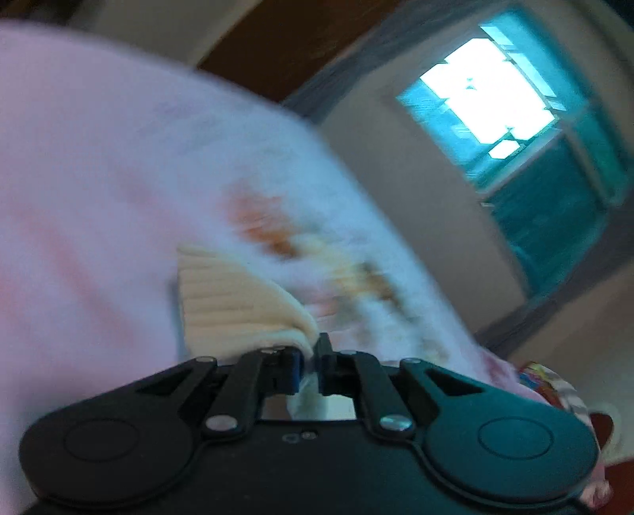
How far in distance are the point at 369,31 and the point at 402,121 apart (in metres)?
0.580

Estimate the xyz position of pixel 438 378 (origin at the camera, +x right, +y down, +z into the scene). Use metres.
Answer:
(0.040, 0.035, 0.082)

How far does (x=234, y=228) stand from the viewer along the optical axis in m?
0.241

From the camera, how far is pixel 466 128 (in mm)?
1468

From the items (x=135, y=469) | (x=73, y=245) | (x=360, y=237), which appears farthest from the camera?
(x=360, y=237)

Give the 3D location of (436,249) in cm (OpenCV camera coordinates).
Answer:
(72.3, -10.8, 158.5)

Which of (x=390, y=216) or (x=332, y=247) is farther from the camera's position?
(x=390, y=216)

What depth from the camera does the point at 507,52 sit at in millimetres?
1202

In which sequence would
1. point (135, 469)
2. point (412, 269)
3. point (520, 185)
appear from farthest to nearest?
point (520, 185)
point (412, 269)
point (135, 469)

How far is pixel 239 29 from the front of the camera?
1.497 metres

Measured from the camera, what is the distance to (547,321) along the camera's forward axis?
139.6 centimetres

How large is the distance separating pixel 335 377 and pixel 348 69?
166.2 cm

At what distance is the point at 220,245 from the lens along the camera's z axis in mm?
212

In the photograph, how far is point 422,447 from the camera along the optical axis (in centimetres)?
5.1

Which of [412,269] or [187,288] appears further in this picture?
[412,269]

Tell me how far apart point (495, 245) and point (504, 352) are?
2.164ft

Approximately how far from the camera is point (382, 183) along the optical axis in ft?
5.152

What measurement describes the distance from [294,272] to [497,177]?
5.769 ft

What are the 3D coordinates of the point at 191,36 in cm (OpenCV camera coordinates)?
(-83.3, -161.7, 143.5)

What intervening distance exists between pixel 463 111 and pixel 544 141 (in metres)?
0.600

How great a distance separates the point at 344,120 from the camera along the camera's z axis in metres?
1.531

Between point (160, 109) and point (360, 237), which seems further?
point (360, 237)
